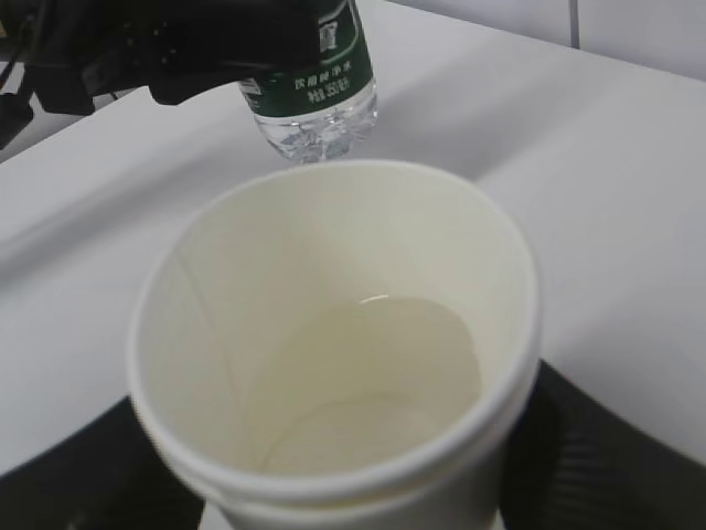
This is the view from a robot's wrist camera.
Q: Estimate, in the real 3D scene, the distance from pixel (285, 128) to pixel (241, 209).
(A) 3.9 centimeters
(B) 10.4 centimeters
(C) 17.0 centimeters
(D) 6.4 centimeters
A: C
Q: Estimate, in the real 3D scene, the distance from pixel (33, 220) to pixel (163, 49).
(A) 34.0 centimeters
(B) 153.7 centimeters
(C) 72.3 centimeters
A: A
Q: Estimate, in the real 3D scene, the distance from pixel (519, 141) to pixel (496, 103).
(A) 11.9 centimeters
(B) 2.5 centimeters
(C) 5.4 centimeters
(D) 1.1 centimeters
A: C
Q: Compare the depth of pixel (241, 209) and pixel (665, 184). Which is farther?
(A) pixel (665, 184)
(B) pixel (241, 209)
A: A
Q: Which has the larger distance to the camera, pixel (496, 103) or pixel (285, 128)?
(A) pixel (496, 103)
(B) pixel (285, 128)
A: A
